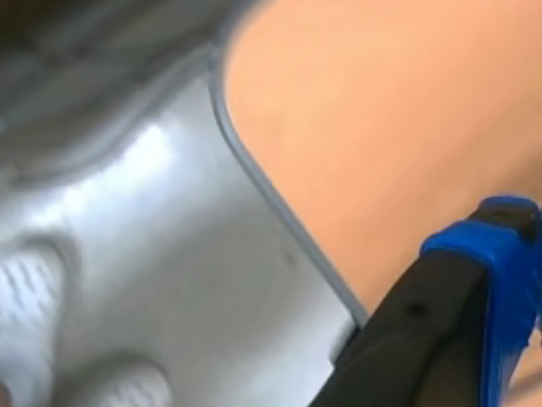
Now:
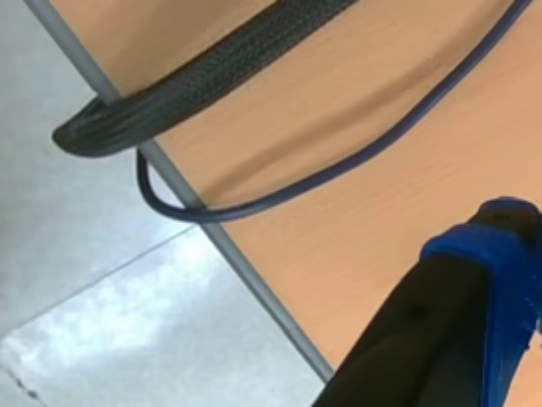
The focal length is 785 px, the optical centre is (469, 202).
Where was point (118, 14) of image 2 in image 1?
[382, 279]
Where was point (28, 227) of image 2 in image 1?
out of view
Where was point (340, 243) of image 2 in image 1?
out of view
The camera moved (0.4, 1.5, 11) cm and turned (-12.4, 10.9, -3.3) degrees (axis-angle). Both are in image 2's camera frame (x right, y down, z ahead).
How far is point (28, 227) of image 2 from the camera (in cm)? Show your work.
Same point in image 1: out of view, so can't triangulate
Estimated depth ≈ 95.1 cm
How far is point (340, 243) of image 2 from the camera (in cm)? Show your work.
Same point in image 1: out of view, so can't triangulate
Estimated depth ≈ 32.7 cm
